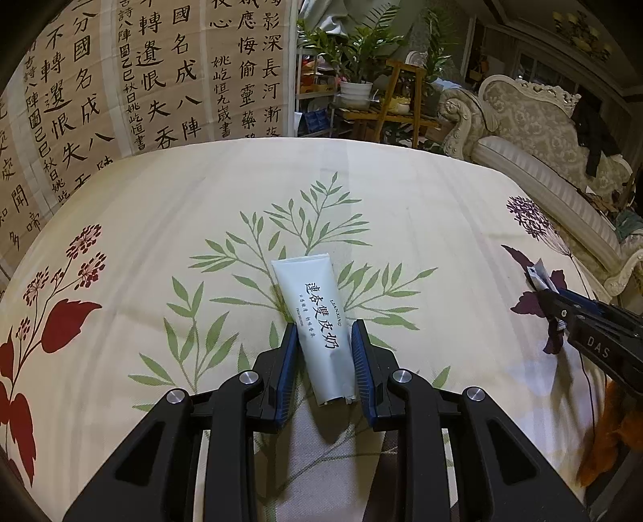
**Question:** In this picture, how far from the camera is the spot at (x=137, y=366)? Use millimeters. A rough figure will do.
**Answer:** 105 mm

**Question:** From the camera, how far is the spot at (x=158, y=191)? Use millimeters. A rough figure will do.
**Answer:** 222 mm

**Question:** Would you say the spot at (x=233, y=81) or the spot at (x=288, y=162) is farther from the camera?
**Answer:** The spot at (x=233, y=81)

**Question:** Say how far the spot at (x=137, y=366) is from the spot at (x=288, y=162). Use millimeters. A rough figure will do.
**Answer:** 253 mm

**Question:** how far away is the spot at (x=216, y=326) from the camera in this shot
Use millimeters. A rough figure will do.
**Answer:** 130 mm

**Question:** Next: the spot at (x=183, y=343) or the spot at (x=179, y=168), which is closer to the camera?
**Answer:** The spot at (x=183, y=343)

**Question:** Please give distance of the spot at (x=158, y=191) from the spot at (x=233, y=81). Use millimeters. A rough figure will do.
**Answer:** 660 mm

